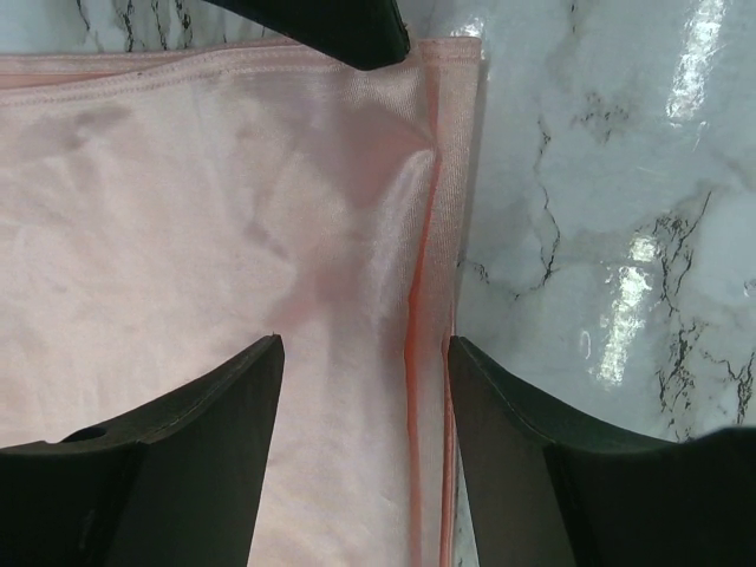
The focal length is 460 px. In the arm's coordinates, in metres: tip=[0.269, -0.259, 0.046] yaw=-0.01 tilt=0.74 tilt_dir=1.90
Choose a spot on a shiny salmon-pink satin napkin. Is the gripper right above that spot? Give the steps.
Shiny salmon-pink satin napkin: at (203, 201)
Going straight down, the gripper lands at: (380, 329)
Gap right in the picture ≈ -0.075 m
Gap up in the picture ≈ 0.046 m
Picture right, in the arm's axes = (cos(yaw), sin(yaw)) = (cos(-0.01), sin(-0.01)) = (1.000, -0.010)
Picture up, in the arm's axes = (-sin(yaw), cos(yaw)) = (0.010, 1.000)
Move = gap right × picture right + gap up × picture up = -0.075 × (1.000, -0.010) + 0.046 × (0.010, 1.000) = (-0.075, 0.047) m
Target = tip + move = (0.269, -0.259) + (-0.075, 0.047) = (0.194, -0.212) m
Distance to move = √((-0.075)² + 0.047²) = 0.089 m
Lined up (within 0.02 m)? 0.089 ≥ 0.02, so no
